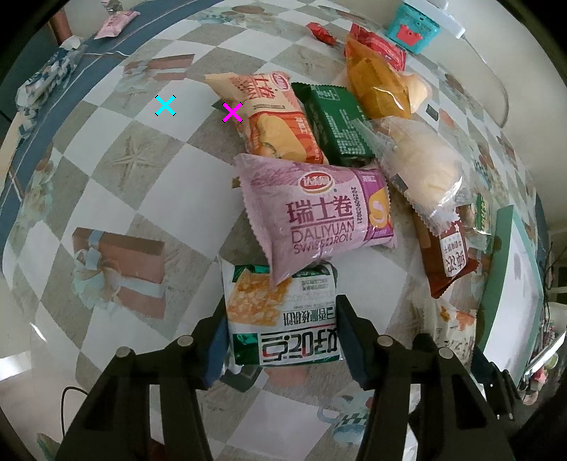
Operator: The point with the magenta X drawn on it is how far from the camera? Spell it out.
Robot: Five inches
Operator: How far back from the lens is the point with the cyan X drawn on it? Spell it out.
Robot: Five inches
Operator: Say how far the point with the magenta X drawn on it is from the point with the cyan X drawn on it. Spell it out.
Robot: Three inches
